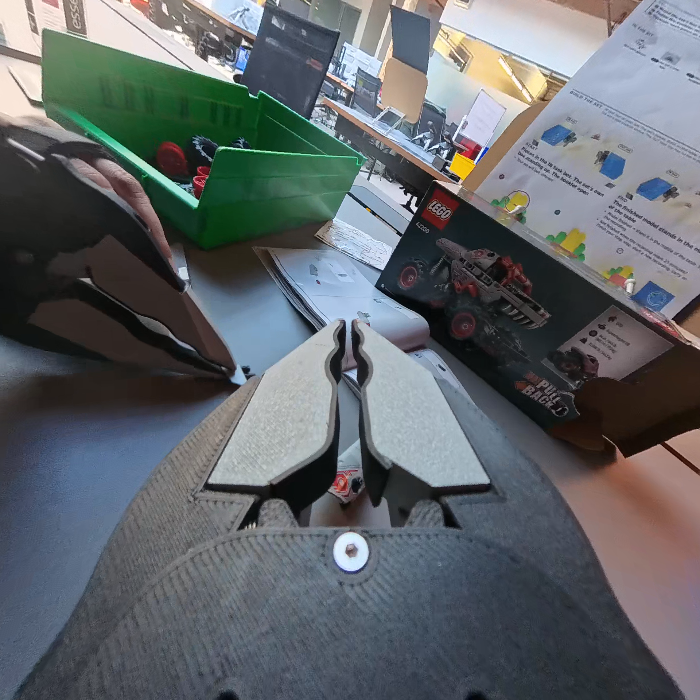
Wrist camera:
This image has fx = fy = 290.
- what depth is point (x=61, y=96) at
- 28.8 cm.
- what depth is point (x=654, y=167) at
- 35.1 cm.
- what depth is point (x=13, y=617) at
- 11.0 cm.
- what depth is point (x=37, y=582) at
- 11.7 cm.
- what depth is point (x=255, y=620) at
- 4.2 cm.
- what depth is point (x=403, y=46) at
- 163.4 cm.
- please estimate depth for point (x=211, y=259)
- 30.0 cm.
